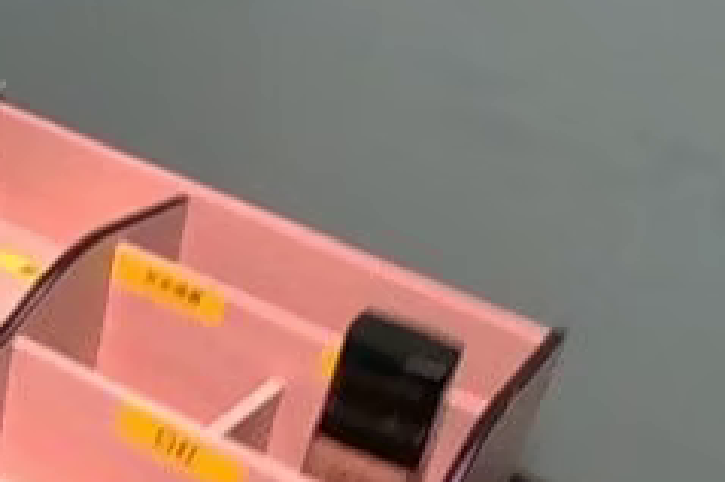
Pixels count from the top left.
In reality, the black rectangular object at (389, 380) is 3.6cm wide.
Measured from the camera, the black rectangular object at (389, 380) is 38.7cm away.
